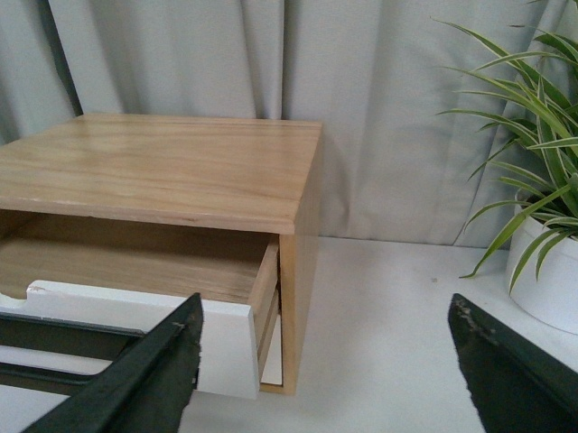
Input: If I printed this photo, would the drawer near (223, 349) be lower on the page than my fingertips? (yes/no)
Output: Yes.
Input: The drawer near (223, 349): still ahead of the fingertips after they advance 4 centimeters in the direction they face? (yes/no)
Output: yes
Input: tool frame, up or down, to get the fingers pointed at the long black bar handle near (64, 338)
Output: The gripper should go down.
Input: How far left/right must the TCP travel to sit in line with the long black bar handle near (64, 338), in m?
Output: Should be 0.154 meters left.
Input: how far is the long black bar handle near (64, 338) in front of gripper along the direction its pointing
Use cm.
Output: 8.5 centimeters along the approach axis.
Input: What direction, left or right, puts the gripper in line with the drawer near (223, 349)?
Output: Left.
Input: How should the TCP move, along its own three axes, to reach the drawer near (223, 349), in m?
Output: Move 0.048 meters left, 0.107 meters down and 0.073 meters forward.
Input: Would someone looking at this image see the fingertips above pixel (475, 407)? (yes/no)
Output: Yes.
